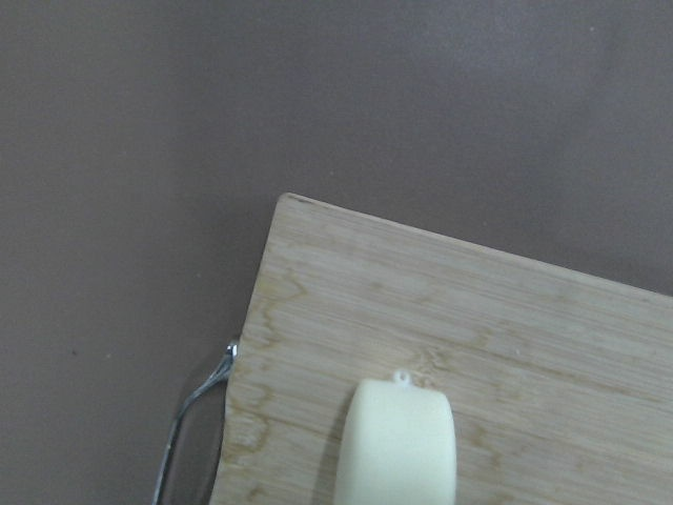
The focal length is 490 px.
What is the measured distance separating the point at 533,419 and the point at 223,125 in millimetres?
170

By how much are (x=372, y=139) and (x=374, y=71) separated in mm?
28

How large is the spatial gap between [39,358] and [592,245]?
0.240 metres

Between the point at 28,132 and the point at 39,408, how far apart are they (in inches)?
4.76

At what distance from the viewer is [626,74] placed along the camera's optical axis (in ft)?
0.646

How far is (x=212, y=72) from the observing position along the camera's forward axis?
20.5 centimetres

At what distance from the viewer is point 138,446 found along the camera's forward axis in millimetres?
210

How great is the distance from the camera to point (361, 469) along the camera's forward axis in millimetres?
146

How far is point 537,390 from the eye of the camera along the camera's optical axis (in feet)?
0.598

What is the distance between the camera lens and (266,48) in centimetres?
20.3

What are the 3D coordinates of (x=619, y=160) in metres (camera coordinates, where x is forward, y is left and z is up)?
(0.198, -0.115, 0.037)

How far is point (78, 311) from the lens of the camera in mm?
211

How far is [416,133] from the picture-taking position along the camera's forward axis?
202 mm

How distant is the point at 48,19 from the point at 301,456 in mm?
210

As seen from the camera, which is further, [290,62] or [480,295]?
[290,62]

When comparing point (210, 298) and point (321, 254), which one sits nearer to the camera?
point (321, 254)

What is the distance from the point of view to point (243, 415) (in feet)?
0.610

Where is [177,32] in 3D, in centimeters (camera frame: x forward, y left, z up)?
(20.5, 6.8, 9.2)

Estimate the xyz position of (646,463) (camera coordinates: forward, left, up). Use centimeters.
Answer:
(18.3, -11.6, -8.0)

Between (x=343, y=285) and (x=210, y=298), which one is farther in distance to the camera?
(x=210, y=298)

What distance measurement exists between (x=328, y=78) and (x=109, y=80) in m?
0.093
